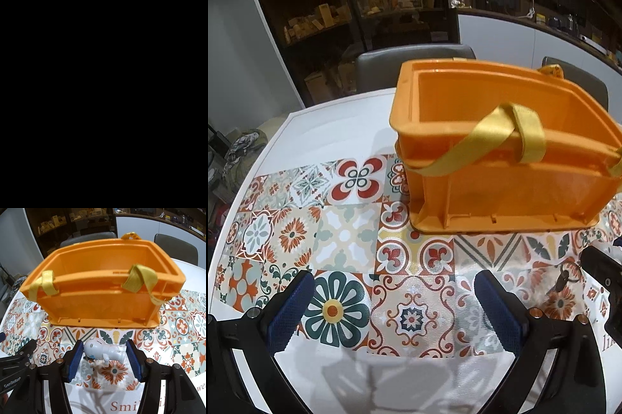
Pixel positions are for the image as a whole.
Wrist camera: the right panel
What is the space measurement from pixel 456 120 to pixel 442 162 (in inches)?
7.66

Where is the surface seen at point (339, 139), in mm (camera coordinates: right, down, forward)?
(-153, -142, 367)

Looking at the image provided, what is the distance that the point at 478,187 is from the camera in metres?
0.171

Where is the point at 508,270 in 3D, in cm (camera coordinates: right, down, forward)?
(11.0, 7.1, 20.1)

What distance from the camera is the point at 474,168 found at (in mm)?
142

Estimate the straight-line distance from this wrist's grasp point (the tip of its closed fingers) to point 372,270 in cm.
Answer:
10.0

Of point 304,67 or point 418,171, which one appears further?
point 304,67

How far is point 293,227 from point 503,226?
0.961 feet

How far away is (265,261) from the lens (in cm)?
22.7

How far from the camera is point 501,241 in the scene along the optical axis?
0.221 metres

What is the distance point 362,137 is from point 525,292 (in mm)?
371

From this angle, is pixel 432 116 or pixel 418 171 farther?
pixel 432 116

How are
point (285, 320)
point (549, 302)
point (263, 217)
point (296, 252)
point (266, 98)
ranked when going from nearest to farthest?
point (285, 320)
point (549, 302)
point (296, 252)
point (263, 217)
point (266, 98)

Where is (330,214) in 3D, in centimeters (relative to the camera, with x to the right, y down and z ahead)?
(-12.3, 1.0, 26.5)

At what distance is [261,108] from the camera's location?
1.061 meters

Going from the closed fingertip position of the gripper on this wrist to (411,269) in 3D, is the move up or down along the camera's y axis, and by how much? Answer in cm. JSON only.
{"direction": "down", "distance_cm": 2.9}

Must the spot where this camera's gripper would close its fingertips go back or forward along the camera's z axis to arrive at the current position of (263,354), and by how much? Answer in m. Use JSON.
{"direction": "back", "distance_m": 0.092}

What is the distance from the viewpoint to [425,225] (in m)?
0.222

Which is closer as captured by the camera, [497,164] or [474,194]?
[497,164]

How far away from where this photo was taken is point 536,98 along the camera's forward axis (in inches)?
9.05

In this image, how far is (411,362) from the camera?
15.5 cm

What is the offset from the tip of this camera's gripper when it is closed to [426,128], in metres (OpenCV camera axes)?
(0.021, -0.090, -0.012)

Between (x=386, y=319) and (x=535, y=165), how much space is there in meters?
0.202

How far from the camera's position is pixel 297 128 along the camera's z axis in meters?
0.435

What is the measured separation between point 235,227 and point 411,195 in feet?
1.177

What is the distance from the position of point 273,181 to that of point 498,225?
41.1 cm

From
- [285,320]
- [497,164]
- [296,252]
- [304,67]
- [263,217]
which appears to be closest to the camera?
[285,320]
